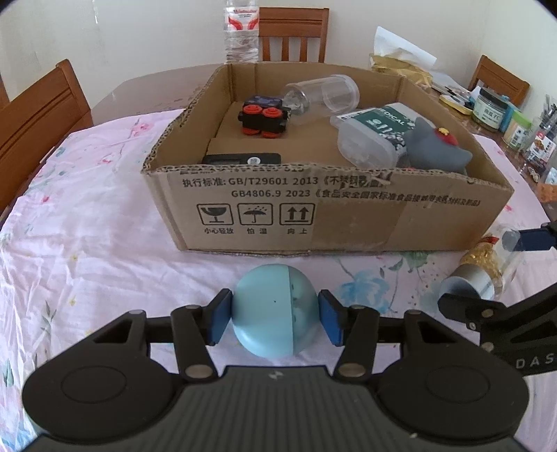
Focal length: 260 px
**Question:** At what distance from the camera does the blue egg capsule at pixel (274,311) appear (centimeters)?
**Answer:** approx. 13.3 cm

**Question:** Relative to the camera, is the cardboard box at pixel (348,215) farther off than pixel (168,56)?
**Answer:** no

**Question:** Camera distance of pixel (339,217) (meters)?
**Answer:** approx. 0.151 m

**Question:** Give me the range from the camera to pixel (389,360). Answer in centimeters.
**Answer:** approx. 13.2 cm

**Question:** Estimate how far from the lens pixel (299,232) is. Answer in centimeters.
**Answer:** approx. 16.3 cm

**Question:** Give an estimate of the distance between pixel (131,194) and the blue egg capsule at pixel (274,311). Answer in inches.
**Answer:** approx. 7.2 in

